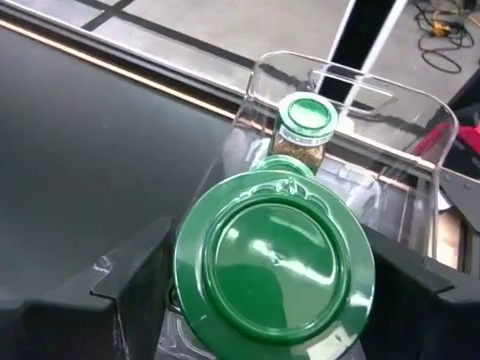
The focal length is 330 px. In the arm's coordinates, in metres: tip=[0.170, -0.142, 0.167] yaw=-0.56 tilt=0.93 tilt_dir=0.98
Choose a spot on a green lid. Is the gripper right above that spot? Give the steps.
Green lid: pixel (275, 254)
Spot straight below the gripper: (261, 233)
Error right in the picture ≈ -0.002 m
Error up in the picture ≈ -0.018 m
Picture right, in the arm's axes = (cos(yaw), sin(yaw)) = (cos(-0.56), sin(-0.56)) = (0.847, -0.531)
Picture up, in the arm's axes = (-sin(yaw), cos(yaw)) = (0.531, 0.847)
Move = error right × picture right + error up × picture up = -0.002 × (0.847, -0.531) + (-0.018) × (0.531, 0.847) = (-0.011, -0.014) m
Target = tip + move = (0.170, -0.142) + (-0.011, -0.014) = (0.159, -0.156) m
Distance to move = √((-0.011)² + (-0.014)²) = 0.018 m
Lined up (within 0.02 m)? 0.018 < 0.02, so yes
